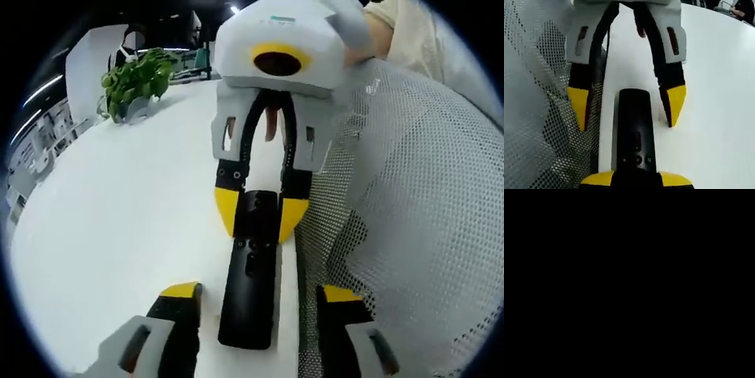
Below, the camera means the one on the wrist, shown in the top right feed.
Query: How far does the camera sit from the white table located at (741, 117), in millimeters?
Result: 156 millimeters
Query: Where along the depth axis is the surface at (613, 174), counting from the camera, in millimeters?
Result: 96 millimeters
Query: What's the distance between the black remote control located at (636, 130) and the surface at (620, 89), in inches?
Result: 3.0 inches
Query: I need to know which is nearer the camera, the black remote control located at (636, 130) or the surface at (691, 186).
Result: the surface at (691, 186)
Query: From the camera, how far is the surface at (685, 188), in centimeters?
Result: 6.8 centimeters
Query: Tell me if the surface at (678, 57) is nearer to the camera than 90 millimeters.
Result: no
